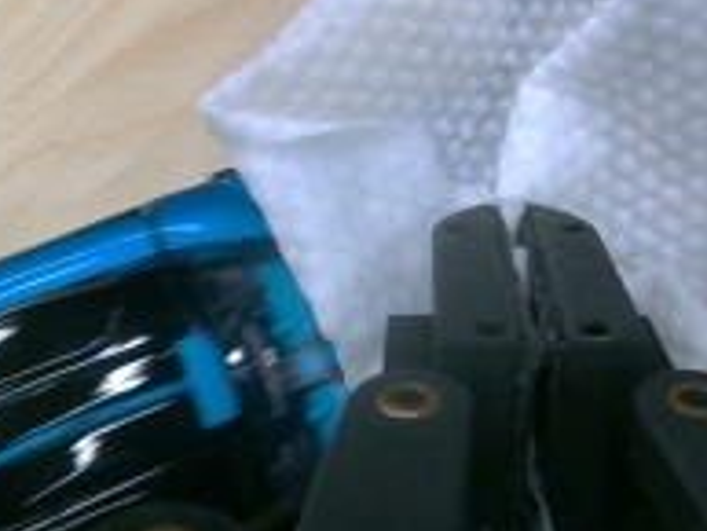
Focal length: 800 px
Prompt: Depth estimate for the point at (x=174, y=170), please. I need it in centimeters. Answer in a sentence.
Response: From where the picture was taken, the point at (x=174, y=170) is about 14.7 centimetres away.

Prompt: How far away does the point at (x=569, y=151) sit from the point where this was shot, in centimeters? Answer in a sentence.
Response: The point at (x=569, y=151) is at a depth of 9.7 centimetres.

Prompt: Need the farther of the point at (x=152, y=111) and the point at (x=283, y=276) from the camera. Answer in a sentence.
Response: As for the point at (x=152, y=111) and the point at (x=283, y=276), the farther away is the point at (x=152, y=111).

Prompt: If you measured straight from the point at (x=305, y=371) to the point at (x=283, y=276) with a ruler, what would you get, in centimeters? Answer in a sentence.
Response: The 3D distance between the point at (x=305, y=371) and the point at (x=283, y=276) comes to 1.2 centimetres.

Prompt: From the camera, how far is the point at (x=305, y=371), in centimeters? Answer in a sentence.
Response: The depth of the point at (x=305, y=371) is 9.6 centimetres.

